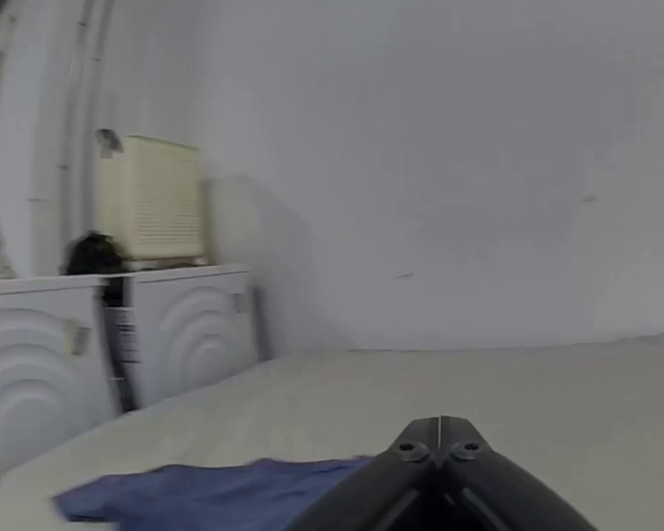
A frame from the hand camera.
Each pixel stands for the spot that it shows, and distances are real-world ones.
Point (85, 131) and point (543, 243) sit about 2.13 m from each other.
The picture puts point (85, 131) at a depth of 1.82 m.
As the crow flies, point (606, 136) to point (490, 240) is 0.52 m.
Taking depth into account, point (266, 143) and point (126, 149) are 0.57 m apart.
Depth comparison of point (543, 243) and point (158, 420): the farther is point (543, 243).
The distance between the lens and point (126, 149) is 1.40 m.
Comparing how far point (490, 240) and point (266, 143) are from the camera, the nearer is point (490, 240).
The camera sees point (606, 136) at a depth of 1.05 m.
